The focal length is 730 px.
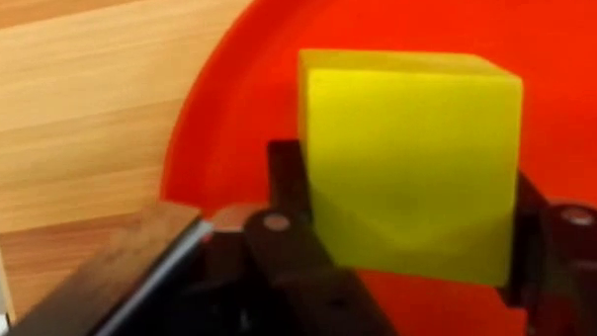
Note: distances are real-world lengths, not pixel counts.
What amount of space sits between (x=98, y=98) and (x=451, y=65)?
0.361 ft

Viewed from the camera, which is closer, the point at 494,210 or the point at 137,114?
the point at 494,210

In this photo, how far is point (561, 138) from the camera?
7.78 inches

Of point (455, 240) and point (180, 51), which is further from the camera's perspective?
point (180, 51)

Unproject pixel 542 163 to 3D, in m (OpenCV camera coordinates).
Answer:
(0.066, -0.001, 0.200)

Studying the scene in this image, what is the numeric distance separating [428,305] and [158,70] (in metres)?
0.103

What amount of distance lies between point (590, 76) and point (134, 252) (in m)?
0.134

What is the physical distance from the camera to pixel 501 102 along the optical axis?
0.135 metres

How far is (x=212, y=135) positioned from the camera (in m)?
0.204

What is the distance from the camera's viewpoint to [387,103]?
13.7 centimetres

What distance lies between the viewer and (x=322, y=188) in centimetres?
14.1

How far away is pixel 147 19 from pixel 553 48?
112mm

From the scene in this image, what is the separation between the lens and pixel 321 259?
111 millimetres

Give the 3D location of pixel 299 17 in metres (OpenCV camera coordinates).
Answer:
(0.000, -0.041, 0.193)

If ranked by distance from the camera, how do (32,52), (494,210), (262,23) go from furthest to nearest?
(32,52) → (262,23) → (494,210)

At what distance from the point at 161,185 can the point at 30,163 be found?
5.0cm

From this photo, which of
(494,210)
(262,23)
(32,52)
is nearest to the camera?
(494,210)

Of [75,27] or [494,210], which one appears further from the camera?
[75,27]

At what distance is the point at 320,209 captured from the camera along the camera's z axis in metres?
0.142

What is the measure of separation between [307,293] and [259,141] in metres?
0.110

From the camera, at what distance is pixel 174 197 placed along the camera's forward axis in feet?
0.660

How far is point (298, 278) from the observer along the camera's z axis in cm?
10.4

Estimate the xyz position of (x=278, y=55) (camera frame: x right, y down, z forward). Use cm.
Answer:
(-0.6, -3.1, 19.8)
